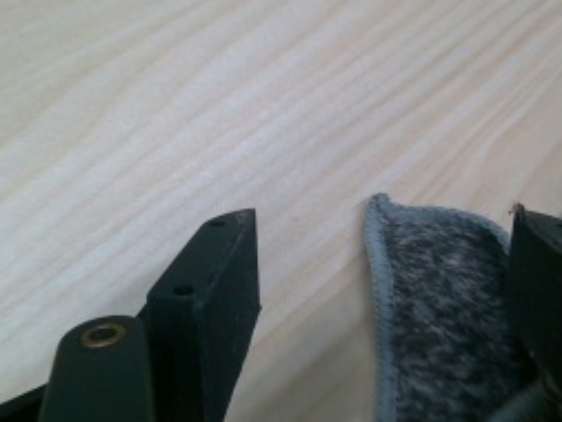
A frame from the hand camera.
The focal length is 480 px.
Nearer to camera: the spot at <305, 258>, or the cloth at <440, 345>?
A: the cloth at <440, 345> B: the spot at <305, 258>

A

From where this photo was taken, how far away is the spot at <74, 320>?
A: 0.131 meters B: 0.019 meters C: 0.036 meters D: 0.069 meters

A

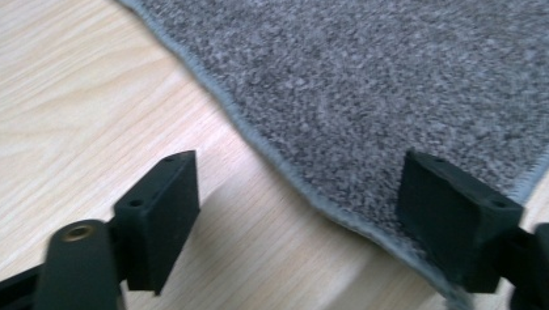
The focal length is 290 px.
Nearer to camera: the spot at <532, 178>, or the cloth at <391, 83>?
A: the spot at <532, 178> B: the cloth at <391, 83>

A

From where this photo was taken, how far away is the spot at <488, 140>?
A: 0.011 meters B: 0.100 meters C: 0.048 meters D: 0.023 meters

B

